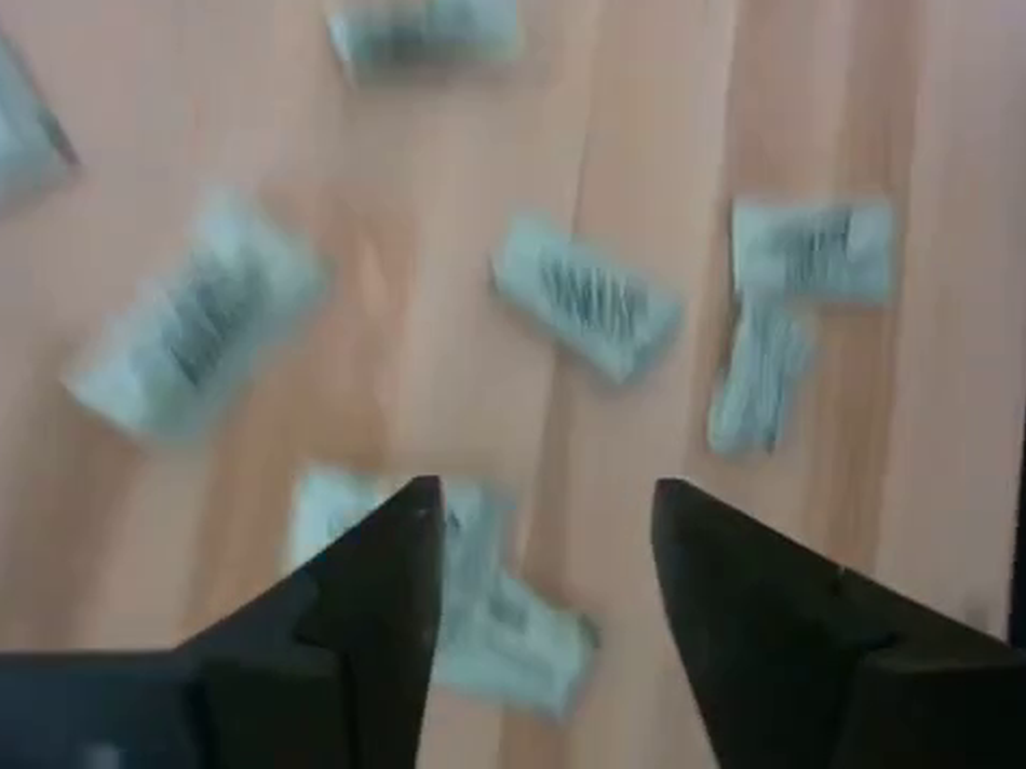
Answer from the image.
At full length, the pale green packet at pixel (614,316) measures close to 5.8 centimetres.
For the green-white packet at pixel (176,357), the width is 3.1 centimetres.
